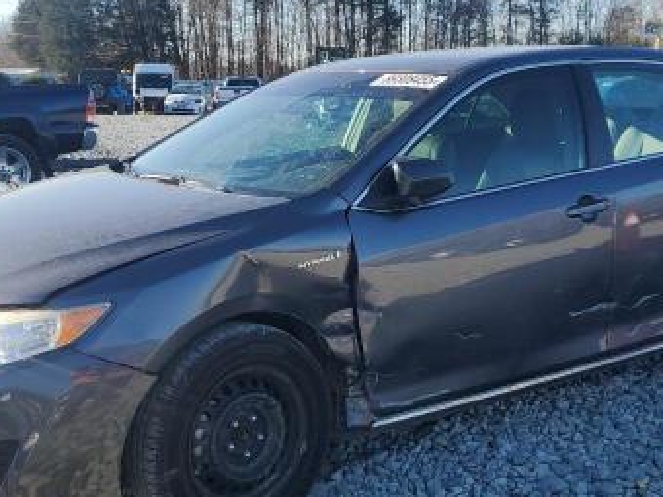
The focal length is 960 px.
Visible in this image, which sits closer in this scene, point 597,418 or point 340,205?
point 340,205

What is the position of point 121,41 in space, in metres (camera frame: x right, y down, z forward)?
(-14.27, -14.05, 66.40)

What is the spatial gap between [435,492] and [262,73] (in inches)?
2970

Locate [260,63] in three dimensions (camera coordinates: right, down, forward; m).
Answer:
(-5.79, -15.09, 79.23)

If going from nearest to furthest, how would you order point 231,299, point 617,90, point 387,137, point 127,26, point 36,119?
1. point 231,299
2. point 387,137
3. point 617,90
4. point 36,119
5. point 127,26

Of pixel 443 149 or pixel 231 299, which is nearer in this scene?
pixel 231 299

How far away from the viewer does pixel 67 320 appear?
9.65 feet

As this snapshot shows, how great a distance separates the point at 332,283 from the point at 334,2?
72733 millimetres

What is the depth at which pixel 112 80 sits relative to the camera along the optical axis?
50.2 m

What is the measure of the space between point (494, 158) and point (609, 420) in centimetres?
132

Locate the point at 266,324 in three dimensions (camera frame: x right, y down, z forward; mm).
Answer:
(-227, 266, 3344)

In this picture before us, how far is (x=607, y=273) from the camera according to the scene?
13.4 ft

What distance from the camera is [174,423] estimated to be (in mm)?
3049

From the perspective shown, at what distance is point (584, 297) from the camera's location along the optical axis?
4.02 m

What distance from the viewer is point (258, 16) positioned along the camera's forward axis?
7731 cm

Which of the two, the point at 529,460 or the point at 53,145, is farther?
the point at 53,145

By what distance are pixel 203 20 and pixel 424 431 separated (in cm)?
7589

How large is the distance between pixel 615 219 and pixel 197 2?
246 ft

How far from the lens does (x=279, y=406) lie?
3326 millimetres

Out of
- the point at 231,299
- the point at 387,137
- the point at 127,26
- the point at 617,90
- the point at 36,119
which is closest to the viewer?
the point at 231,299

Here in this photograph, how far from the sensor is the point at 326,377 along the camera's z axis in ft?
11.3

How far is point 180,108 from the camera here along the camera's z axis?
135ft

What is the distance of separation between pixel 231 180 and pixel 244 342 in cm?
95
